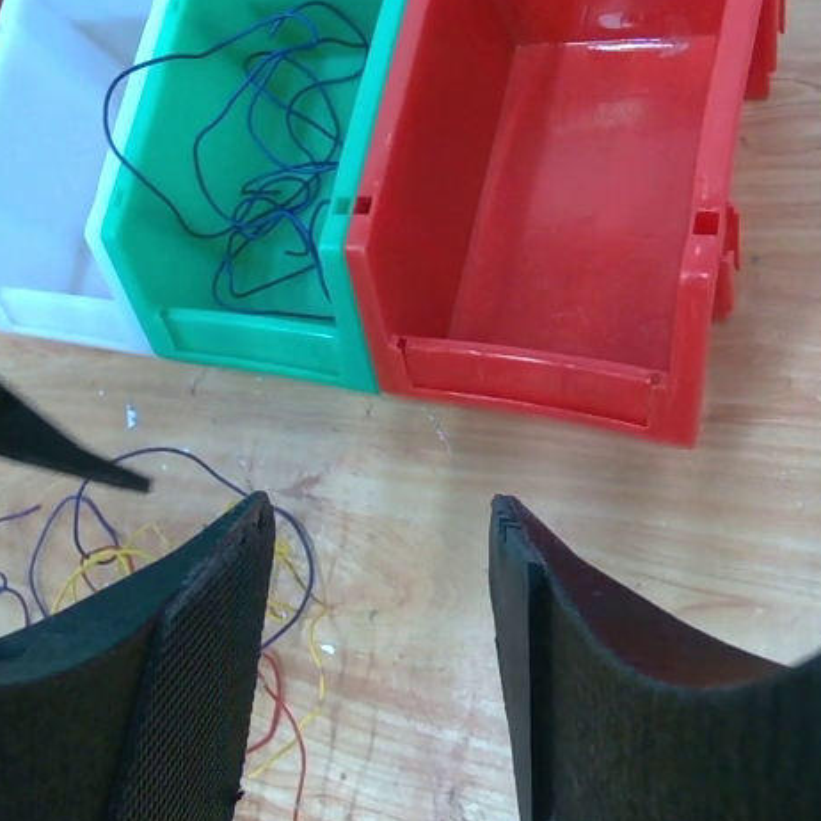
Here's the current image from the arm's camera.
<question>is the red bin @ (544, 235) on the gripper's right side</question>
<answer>yep</answer>
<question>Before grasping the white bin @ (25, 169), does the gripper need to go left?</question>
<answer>yep</answer>
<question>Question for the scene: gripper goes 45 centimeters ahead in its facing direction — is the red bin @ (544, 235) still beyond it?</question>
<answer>nope</answer>
